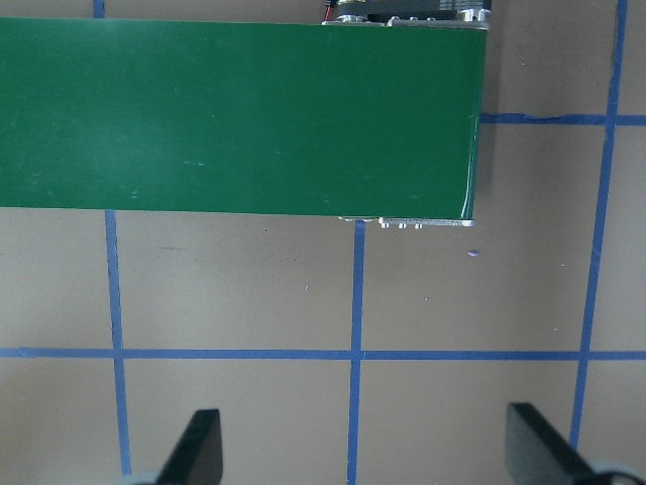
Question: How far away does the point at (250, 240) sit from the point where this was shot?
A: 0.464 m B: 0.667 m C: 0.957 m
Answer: A

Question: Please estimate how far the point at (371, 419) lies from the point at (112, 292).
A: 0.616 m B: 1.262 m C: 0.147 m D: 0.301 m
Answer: D

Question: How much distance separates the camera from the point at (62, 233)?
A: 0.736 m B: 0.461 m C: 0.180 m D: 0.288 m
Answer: B

